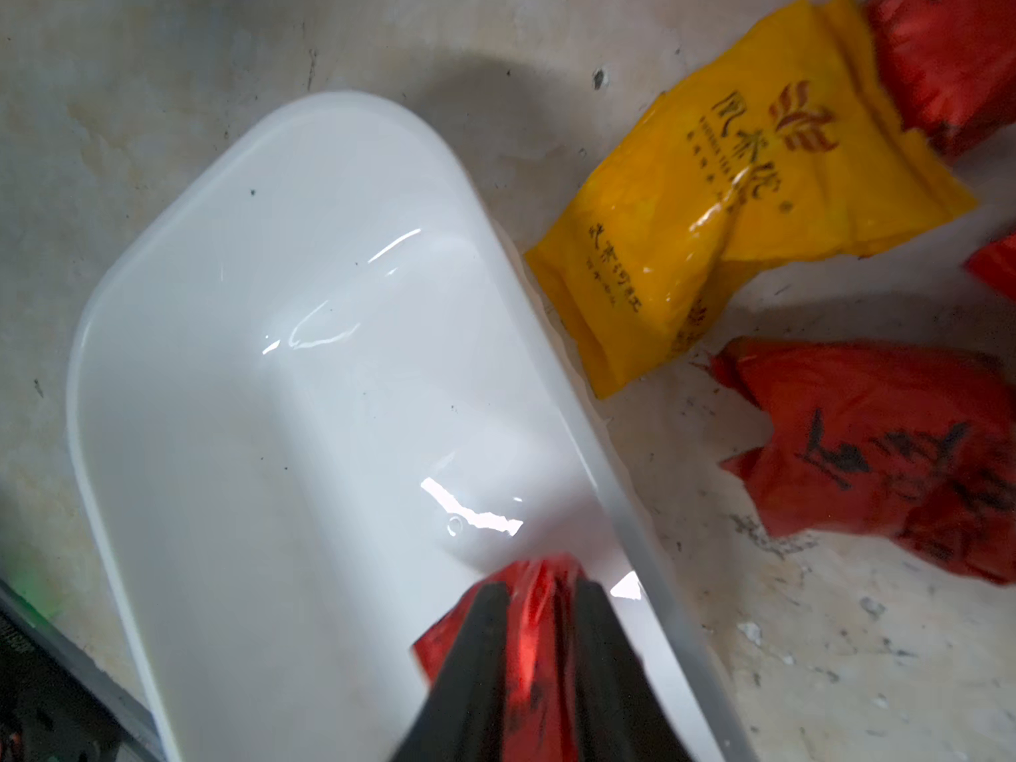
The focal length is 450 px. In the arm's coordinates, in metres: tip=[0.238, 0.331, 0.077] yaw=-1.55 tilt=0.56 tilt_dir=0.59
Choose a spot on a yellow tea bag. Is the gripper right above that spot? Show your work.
Yellow tea bag: at (769, 167)
Going straight down, the gripper lands at: (576, 511)
Error right in the picture ≈ 0.052 m
Error up in the picture ≈ 0.092 m
Picture right, in the arm's axes = (cos(yaw), sin(yaw)) = (cos(-1.55), sin(-1.55)) = (0.021, -1.000)
Picture up, in the arm's axes = (-sin(yaw), cos(yaw)) = (1.000, 0.021)
Move = error right × picture right + error up × picture up = 0.052 × (0.021, -1.000) + 0.092 × (1.000, 0.021) = (0.093, -0.050) m
Goal = tip + move = (0.238, 0.331) + (0.093, -0.050) = (0.331, 0.281) m
Length of the move = √(0.093² + (-0.050)²) = 0.106 m
Lined up (within 0.02 m)? 0.106 ≥ 0.02, so no
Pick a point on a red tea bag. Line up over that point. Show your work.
Red tea bag: at (889, 453)
Going straight down, the gripper lands at: (576, 511)
Error right in the picture ≈ 0.075 m
Error up in the picture ≈ 0.031 m
Picture right, in the arm's axes = (cos(yaw), sin(yaw)) = (cos(-1.55), sin(-1.55)) = (0.021, -1.000)
Picture up, in the arm's axes = (-sin(yaw), cos(yaw)) = (1.000, 0.021)
Move = error right × picture right + error up × picture up = 0.075 × (0.021, -1.000) + 0.031 × (1.000, 0.021) = (0.033, -0.074) m
Goal = tip + move = (0.238, 0.331) + (0.033, -0.074) = (0.271, 0.257) m
Length of the move = √(0.033² + (-0.074)²) = 0.081 m
Lined up already (within 0.02 m)? 0.081 ≥ 0.02, so no
